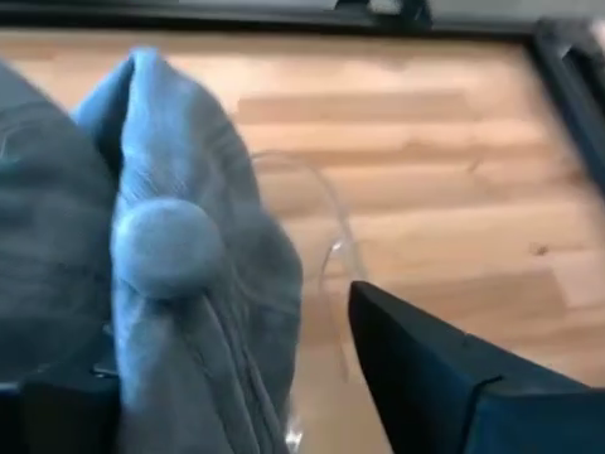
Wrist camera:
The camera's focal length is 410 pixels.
The gripper is lined up with the cloth located at (33,225) once it moves 6.3 centimeters left and 2.1 centimeters up.
The cloth located at (33,225) lies at roughly 10.3 centimeters from the camera.
